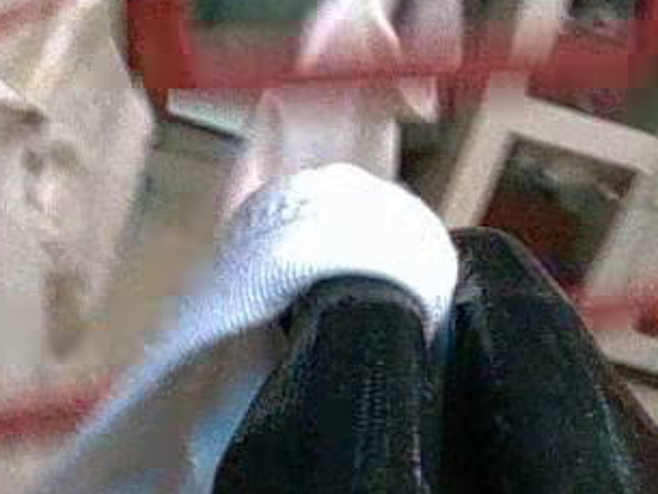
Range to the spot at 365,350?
Its depth is about 2.7 inches.
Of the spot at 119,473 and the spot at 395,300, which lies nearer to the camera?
The spot at 395,300 is closer to the camera.
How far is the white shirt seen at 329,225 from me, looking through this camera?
3.3 inches.
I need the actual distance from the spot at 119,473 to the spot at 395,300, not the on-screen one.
1.9 inches or so.
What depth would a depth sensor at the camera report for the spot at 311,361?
Close to 2.7 inches.
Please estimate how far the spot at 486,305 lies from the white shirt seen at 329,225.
It comes to 0.7 inches.
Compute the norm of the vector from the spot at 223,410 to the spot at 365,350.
It comes to 1.3 inches.
